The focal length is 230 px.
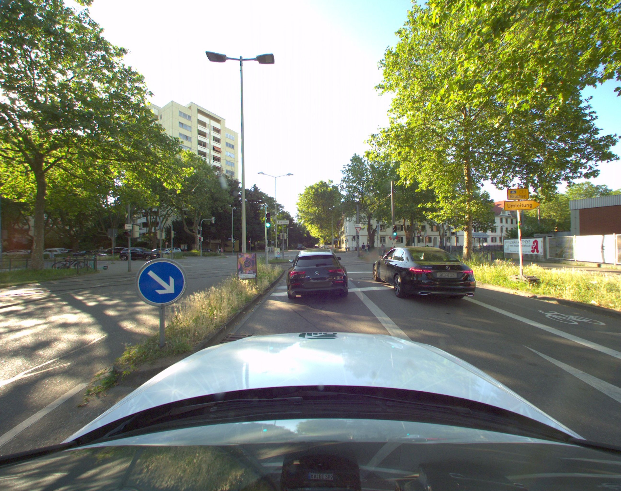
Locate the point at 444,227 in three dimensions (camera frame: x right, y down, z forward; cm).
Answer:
(2797, -349, 5012)

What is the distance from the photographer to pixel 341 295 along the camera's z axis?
662cm

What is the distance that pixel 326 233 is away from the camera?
64.7 m

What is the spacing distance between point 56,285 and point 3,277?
206 inches

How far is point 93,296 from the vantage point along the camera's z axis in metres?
7.96

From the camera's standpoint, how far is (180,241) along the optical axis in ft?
172

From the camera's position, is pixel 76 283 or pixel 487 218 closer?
pixel 76 283

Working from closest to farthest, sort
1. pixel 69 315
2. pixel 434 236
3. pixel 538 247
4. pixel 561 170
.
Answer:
pixel 69 315 → pixel 561 170 → pixel 538 247 → pixel 434 236

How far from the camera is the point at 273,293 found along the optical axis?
7685 millimetres

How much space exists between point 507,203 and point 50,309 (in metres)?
14.5

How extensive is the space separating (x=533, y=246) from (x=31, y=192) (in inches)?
1502

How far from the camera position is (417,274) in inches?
224

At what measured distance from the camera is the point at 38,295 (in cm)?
812

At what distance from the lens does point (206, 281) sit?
1073 centimetres

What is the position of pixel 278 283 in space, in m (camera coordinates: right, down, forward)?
(-1.56, 1.68, 9.92)

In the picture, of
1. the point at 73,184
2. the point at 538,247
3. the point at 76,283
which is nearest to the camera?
the point at 76,283

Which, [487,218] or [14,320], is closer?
[14,320]

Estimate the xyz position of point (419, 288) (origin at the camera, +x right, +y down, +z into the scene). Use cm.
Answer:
(254, 106, 563)

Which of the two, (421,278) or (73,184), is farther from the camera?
(73,184)

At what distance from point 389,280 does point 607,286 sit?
621 centimetres

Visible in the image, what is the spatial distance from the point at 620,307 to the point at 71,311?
520 inches

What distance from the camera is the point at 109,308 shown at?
6.16 meters

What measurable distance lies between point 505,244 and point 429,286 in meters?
23.5
